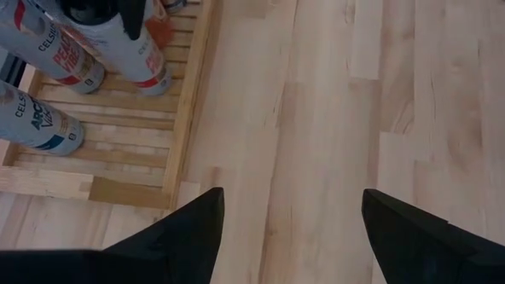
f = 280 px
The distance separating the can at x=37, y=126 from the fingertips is 34.9 cm.
